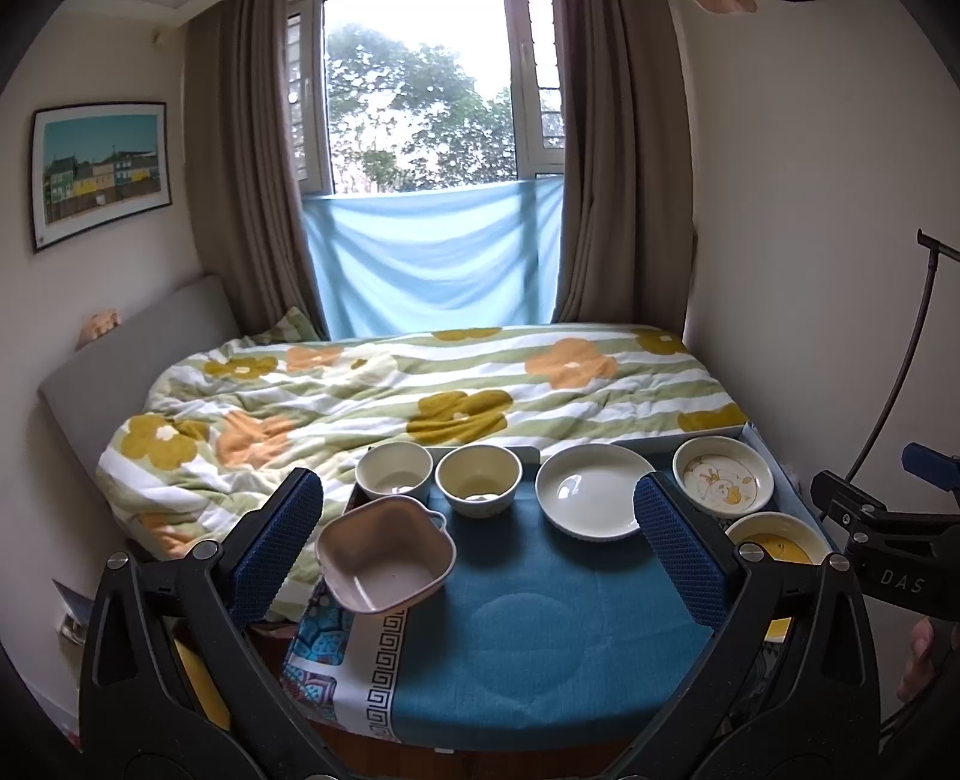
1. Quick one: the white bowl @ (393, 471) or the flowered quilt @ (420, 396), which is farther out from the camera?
Looks like the flowered quilt.
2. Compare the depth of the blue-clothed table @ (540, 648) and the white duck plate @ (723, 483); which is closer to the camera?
The blue-clothed table is nearer the lens.
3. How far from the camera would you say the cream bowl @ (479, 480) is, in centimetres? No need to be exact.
It's roughly 52 centimetres from the lens.
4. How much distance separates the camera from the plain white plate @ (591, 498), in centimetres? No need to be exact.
That's 48 centimetres.
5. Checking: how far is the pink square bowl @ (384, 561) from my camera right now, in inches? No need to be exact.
The camera is 16 inches from the pink square bowl @ (384, 561).
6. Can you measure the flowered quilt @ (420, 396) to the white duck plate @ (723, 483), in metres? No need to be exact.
It comes to 0.82 metres.
